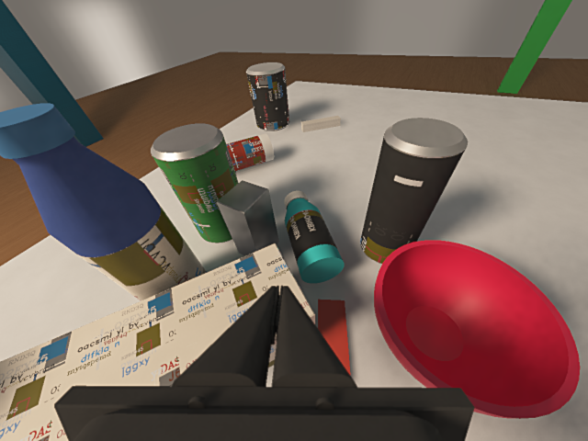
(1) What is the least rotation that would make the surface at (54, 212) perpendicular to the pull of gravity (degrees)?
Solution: 67
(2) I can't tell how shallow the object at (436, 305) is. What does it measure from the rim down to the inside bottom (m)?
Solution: 0.052
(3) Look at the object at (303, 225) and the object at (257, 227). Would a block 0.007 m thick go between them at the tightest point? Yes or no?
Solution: yes
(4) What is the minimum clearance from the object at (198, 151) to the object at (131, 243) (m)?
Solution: 0.035
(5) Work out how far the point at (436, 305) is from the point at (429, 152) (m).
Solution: 0.138
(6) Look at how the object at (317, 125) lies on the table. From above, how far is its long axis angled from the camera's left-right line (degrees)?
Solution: 13
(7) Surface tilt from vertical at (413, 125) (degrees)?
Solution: 90
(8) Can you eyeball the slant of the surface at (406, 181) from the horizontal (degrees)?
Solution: 90
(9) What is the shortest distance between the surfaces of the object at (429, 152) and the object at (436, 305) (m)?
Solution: 0.010
